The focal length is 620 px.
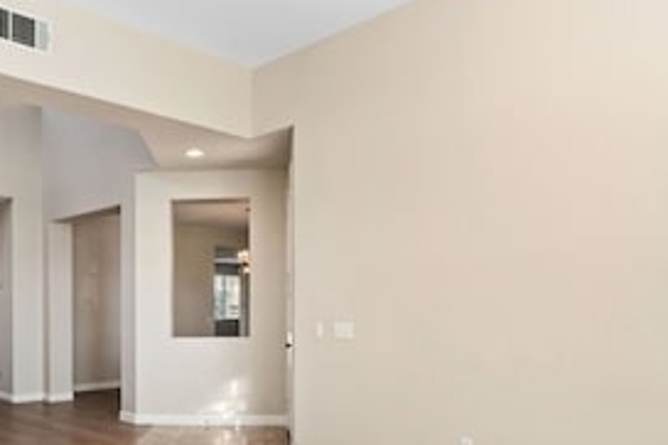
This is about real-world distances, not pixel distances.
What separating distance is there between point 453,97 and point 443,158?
394 mm

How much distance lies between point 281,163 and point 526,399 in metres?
3.72

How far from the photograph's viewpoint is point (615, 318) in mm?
3661

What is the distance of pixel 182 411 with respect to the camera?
6596mm

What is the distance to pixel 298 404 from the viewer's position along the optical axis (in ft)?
16.5

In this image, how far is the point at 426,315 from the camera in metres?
4.38

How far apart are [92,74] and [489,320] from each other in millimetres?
3145

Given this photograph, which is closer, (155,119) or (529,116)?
(529,116)

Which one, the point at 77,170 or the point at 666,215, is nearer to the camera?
the point at 666,215

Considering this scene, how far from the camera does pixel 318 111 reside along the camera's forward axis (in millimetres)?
5167

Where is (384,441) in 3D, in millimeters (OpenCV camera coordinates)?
(332, 1596, 4457)

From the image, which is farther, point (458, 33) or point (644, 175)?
point (458, 33)

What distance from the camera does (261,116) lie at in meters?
5.55

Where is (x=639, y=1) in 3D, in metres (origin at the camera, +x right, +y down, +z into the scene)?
(1.52, -1.11, 3.79)

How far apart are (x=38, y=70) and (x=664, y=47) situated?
3.59 metres

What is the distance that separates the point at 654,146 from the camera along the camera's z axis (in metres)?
3.65

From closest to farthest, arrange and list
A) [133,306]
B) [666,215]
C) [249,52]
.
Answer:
[666,215] < [249,52] < [133,306]

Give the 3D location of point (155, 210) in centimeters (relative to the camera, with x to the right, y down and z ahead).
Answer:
(-206, -13, 687)

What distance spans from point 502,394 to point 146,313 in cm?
421

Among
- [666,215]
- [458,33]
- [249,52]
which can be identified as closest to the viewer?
[666,215]

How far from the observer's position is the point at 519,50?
417 centimetres

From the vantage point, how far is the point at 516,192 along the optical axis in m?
4.07

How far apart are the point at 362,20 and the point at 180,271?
11.3 feet
